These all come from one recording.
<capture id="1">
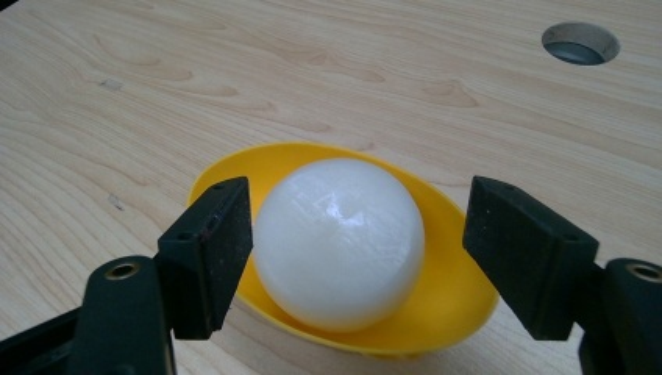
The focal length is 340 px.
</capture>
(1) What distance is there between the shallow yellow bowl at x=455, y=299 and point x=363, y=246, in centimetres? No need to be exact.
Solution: 4
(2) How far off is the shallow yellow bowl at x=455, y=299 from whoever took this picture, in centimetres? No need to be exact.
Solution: 12
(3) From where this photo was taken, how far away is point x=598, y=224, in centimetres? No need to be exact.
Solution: 18
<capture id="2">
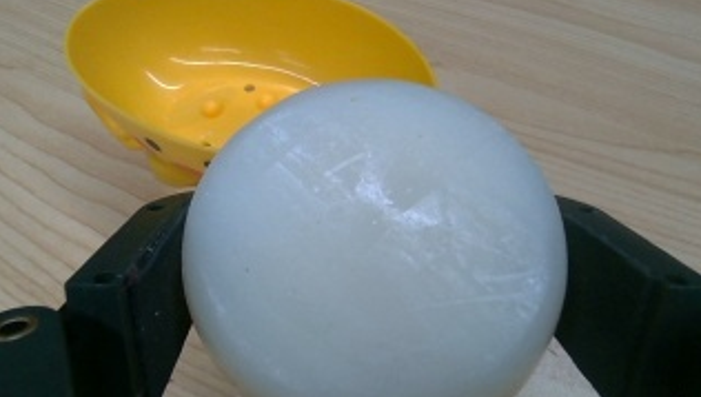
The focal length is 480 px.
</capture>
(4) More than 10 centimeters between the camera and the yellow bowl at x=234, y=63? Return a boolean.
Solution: True
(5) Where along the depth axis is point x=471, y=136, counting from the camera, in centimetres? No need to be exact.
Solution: 8
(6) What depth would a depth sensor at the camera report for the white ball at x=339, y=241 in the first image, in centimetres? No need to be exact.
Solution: 12
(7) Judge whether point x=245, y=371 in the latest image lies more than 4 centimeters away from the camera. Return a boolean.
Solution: True
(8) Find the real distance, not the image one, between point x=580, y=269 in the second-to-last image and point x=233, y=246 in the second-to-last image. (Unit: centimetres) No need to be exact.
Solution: 8
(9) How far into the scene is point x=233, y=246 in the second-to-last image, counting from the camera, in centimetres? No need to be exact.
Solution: 8
